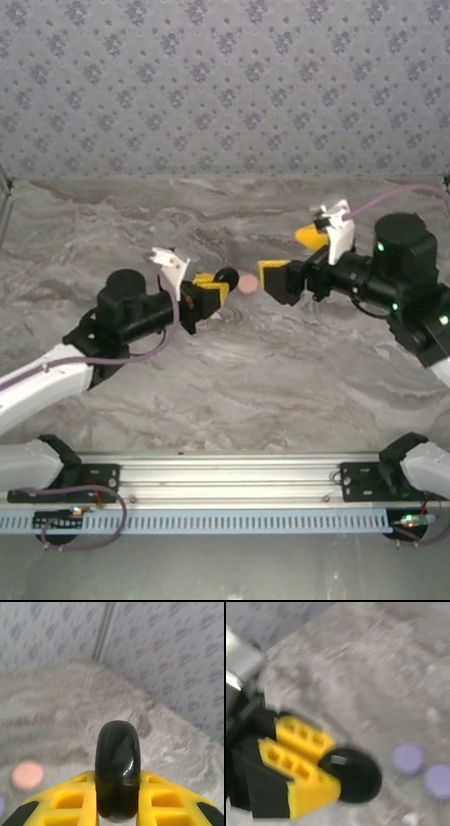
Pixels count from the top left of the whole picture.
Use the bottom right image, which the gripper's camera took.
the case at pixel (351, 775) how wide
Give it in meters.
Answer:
0.029 m
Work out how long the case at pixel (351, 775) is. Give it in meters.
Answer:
0.044 m
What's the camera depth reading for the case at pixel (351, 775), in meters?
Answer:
0.226 m
